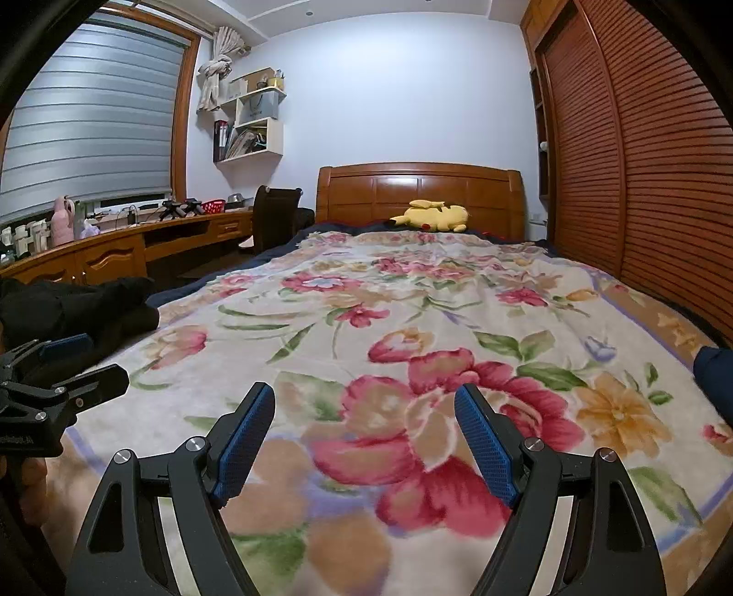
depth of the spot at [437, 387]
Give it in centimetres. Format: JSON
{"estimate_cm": 25.4}
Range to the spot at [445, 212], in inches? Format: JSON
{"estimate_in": 63.8}
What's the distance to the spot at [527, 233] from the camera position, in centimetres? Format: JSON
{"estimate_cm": 176.9}
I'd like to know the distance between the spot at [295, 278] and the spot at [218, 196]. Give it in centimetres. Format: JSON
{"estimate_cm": 187.0}
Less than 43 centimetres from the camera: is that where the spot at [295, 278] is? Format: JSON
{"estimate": false}
